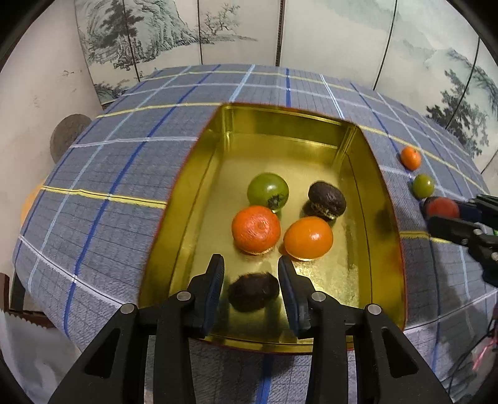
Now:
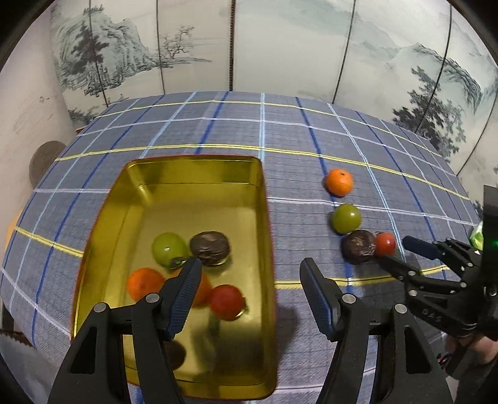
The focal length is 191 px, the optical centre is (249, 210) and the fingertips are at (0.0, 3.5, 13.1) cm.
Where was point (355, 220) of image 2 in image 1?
[430, 188]
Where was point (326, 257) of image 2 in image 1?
[414, 215]
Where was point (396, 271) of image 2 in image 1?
[458, 234]
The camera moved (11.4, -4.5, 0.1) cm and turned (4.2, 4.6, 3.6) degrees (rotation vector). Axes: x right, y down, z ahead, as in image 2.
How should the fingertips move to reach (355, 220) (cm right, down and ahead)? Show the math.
Match in image 1: (430, 188)
Lens distortion: too large to triangulate
Depth ≈ 19.3 cm
Right of the camera ≈ 12.0 cm
Down from the camera ≈ 1.1 cm
From the fingertips = (right, down, depth) - fingertips = (12.0, 1.1, 19.3) - (0.0, 3.5, 13.1) = (12.0, -2.4, 6.2) cm
Between the fingers? no
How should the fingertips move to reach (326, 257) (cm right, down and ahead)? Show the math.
Match in image 1: (414, 215)
Lens distortion: too large to triangulate
Depth ≈ 19.5 cm
Right of the camera ≈ 8.5 cm
Down from the camera ≈ 5.3 cm
From the fingertips = (right, down, depth) - fingertips = (8.5, 5.3, 19.5) - (0.0, 3.5, 13.1) = (8.5, 1.8, 6.4) cm
Between the fingers? no
